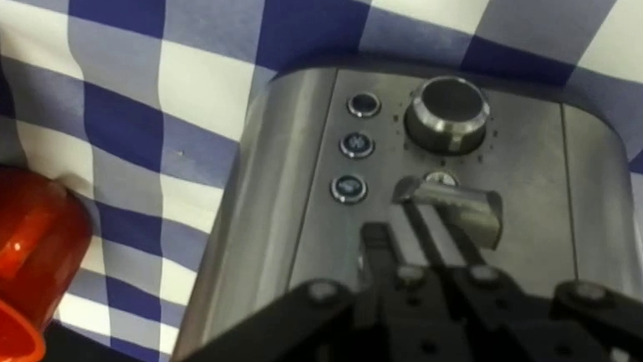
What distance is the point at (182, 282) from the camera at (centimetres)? 41 centimetres.
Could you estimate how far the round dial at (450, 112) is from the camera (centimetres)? 21 centimetres.
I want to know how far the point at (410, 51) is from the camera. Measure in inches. 10 inches.
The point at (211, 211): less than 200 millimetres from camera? No.
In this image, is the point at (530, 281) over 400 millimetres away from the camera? No.
